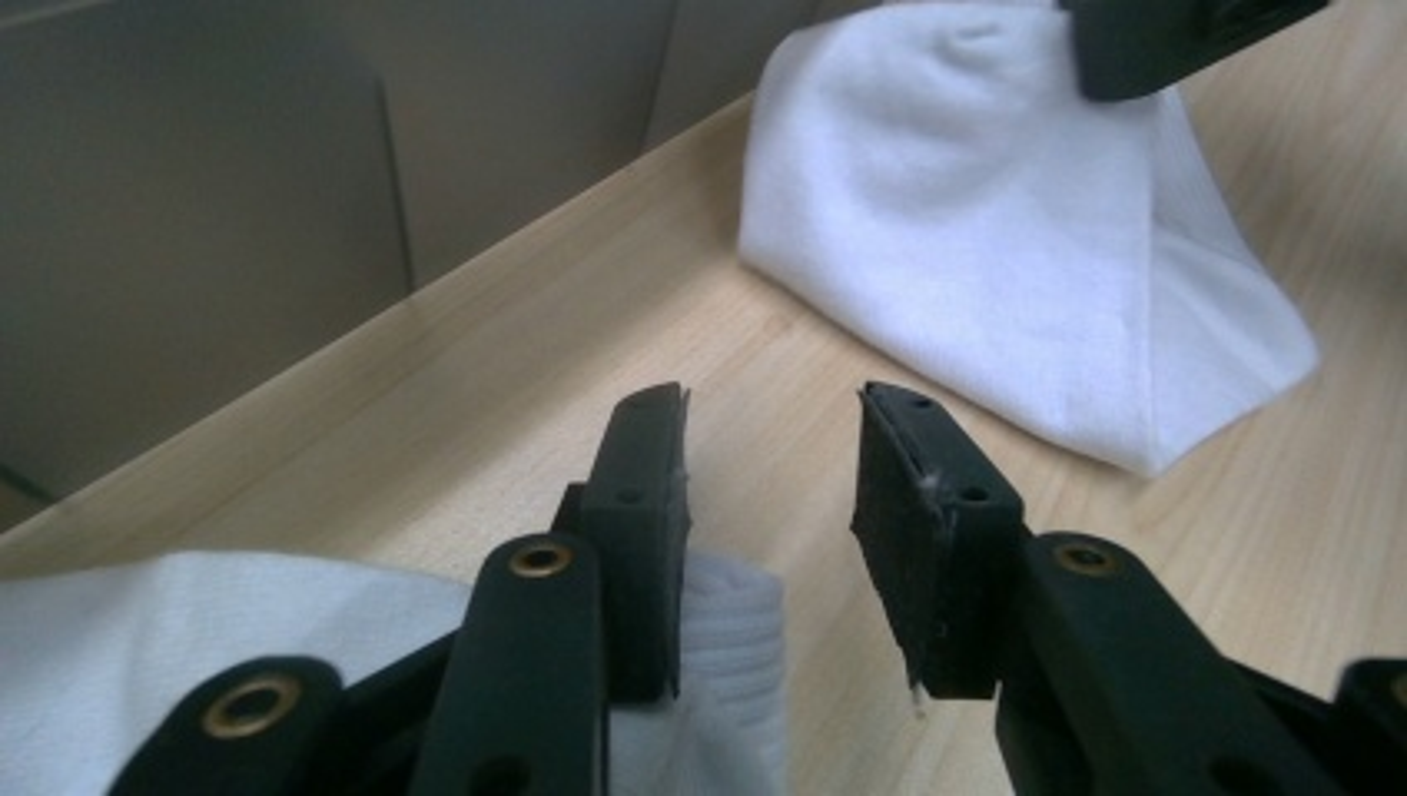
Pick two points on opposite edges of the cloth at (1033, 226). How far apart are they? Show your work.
Real span ≈ 6.2 cm
Opposite edges: (935, 380), (1112, 103)
Span in pixels = √((1112 − 935)² + (380 − 103)²) = 329 px
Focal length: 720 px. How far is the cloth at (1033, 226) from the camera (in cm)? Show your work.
Depth = focal length × real span / span in pixels = 720 × 6.2 / 329 = 13.6 cm
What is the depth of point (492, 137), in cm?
11.5
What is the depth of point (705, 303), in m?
0.147
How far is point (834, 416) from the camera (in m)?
0.141
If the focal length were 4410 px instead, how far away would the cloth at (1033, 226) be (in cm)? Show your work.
Depth = focal length × real span / span in pixels = 4410 × 6.2 / 329 = 83.1 cm
